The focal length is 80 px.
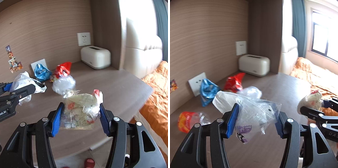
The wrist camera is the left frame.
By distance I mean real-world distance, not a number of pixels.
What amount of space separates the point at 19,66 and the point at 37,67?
0.148 metres

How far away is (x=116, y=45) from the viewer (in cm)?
32.5

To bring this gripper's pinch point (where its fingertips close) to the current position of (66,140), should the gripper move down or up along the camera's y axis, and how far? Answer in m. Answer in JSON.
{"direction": "down", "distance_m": 0.094}

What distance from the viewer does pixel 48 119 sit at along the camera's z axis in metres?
0.074

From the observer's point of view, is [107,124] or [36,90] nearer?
[107,124]

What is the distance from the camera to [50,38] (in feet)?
1.122

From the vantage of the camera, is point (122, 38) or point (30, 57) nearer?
point (122, 38)

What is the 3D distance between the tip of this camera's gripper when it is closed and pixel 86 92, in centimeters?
14.4

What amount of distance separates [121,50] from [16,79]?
0.397 metres

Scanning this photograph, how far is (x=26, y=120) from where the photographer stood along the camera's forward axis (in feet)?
0.602

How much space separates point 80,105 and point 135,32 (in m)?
0.638

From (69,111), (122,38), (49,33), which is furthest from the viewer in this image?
(49,33)

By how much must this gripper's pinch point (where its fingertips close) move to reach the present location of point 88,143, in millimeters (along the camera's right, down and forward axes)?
(15, 93, 12)

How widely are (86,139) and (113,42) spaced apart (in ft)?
1.325

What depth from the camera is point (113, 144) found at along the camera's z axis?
0.044 meters

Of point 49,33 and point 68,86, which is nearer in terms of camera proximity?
point 68,86

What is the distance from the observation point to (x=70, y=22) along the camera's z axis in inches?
13.27

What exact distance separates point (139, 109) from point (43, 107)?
30.3cm

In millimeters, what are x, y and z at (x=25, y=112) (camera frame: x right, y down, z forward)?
(-201, 99, 207)

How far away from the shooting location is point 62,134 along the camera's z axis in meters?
0.160

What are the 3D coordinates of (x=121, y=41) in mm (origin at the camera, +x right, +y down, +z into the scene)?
(169, -193, 290)

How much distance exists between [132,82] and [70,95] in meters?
0.295

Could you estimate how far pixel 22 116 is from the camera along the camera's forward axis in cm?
19.4

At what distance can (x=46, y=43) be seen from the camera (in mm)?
347

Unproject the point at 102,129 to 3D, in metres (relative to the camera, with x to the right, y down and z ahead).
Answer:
(0.045, 0.110, 0.164)

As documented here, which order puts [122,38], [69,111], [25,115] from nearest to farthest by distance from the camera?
1. [69,111]
2. [25,115]
3. [122,38]

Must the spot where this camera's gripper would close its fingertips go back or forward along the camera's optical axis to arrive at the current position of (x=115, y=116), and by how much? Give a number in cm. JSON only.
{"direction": "forward", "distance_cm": 6.1}
